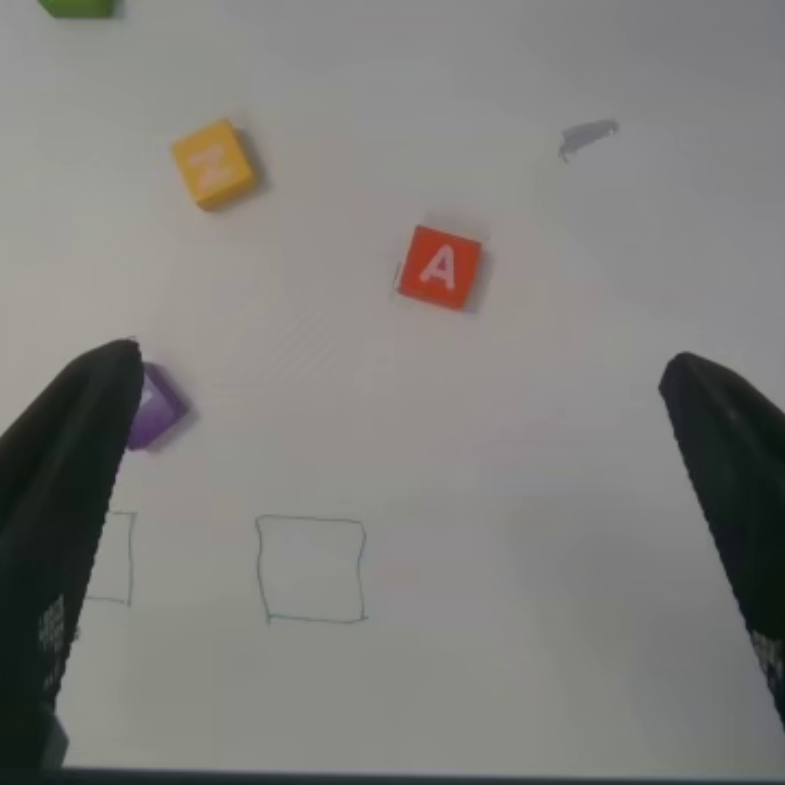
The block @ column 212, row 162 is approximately three centimetres in width.
